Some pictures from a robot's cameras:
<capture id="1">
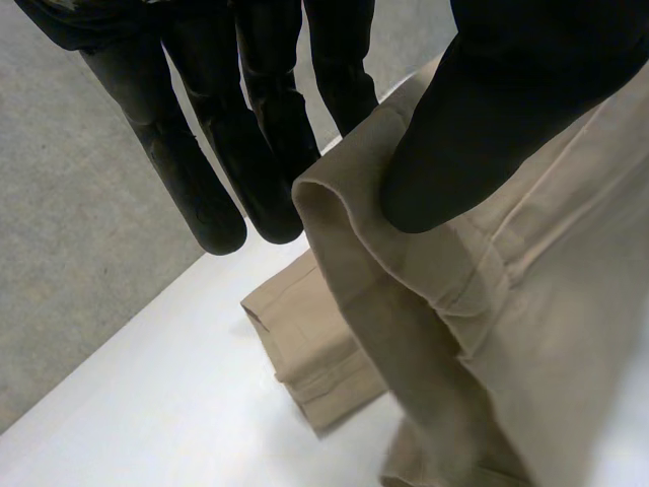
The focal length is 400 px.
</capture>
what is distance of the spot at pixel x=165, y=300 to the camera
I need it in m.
Approx. 0.729m
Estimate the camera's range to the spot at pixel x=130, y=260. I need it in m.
Approx. 0.743m
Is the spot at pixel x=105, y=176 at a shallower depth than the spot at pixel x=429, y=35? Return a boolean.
True
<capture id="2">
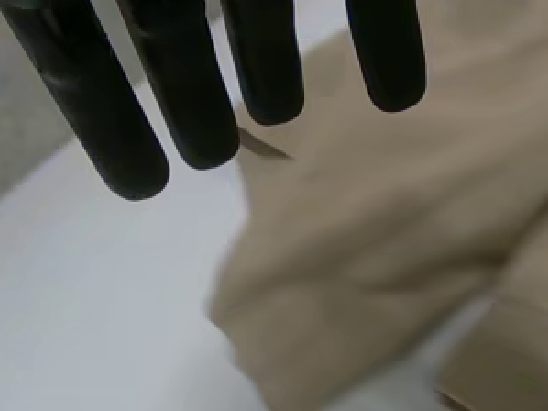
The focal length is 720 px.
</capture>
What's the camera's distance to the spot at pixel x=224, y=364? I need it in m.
Approx. 0.297m
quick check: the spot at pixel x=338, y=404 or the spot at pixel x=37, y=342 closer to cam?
The spot at pixel x=338, y=404
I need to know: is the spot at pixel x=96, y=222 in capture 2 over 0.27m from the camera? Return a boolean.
True
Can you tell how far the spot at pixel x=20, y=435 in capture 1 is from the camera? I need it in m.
Approx. 0.619m
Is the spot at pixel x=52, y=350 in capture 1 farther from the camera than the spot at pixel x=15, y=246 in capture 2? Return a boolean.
True
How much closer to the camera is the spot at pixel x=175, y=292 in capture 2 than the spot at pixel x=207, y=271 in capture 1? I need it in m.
0.364m
